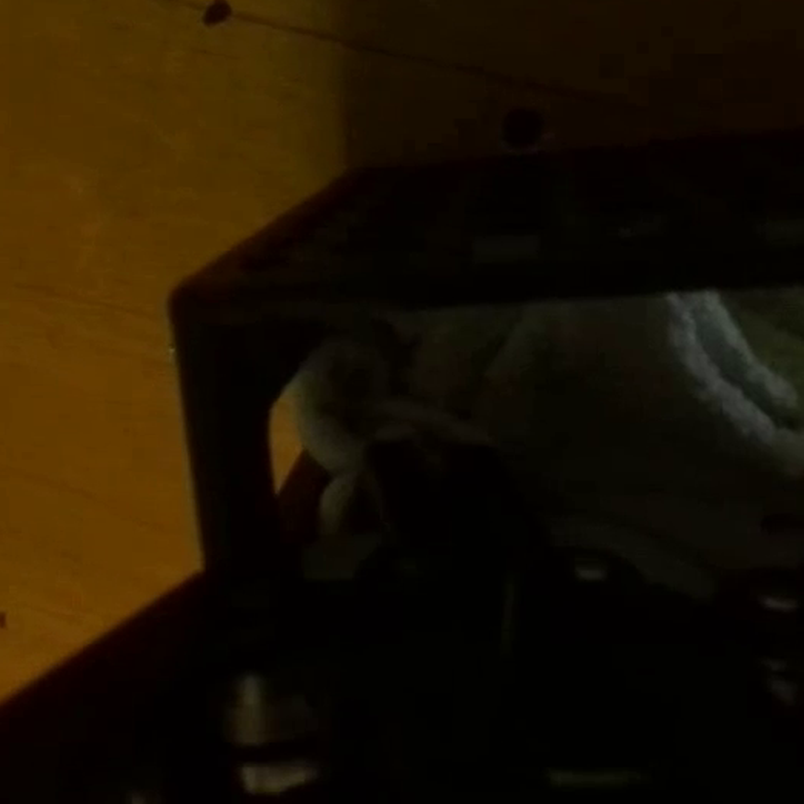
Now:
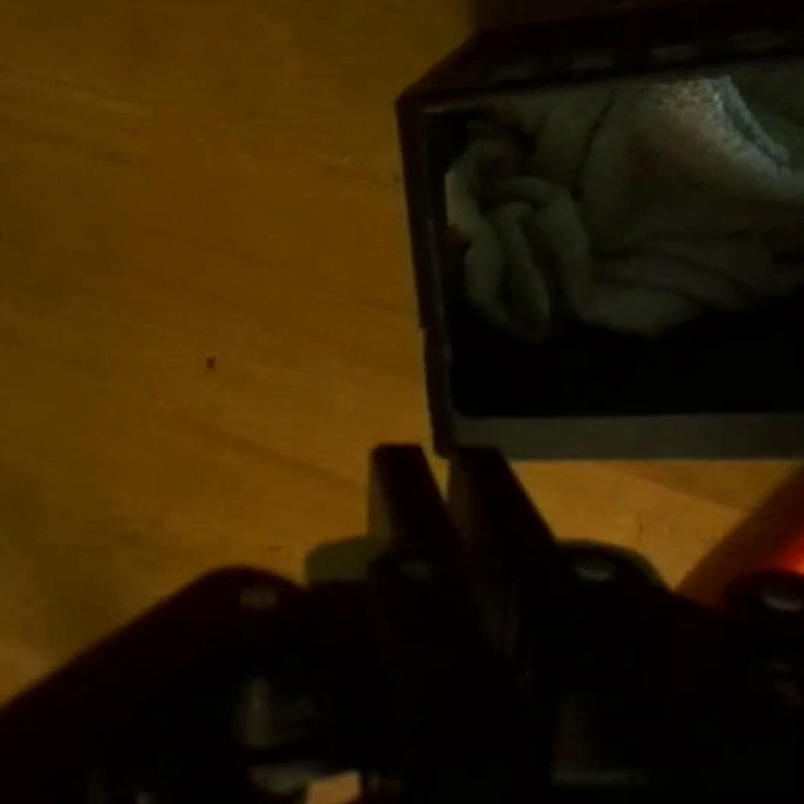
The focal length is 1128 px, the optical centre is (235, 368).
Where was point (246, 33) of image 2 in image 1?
[33, 183]
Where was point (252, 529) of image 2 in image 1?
out of view
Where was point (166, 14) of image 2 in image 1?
out of view
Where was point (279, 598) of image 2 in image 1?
on the gripper
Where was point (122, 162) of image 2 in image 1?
out of view
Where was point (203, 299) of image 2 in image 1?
out of view
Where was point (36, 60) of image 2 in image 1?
out of view
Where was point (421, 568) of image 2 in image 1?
on the gripper
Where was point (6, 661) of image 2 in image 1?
out of view
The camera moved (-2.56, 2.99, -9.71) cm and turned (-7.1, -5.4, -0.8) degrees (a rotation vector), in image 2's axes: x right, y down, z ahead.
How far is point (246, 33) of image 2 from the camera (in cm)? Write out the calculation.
Match in image 1: (33, 183)
Lens distortion: small
Corrected for the turn = (33, 183) rotated by (7.1, 5.4, 0.8) degrees = (141, 37)
Parallax in x = 141 − 246 = -105 px
Pixels from centre = 141 − 235 = -94 px
Depth = (focal length × move right − pixels from centre × move ahead) / parallax = (1128 × (-2.56) − (-94) × (-9.71)) / (-105) = (-2887.68 − 912.74) / (-105) = -3800.42 / (-105) = 36.2 cm
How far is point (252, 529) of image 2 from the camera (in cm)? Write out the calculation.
Match in image 1: out of view, so can't triangulate
Estimated depth ≈ 42.7 cm
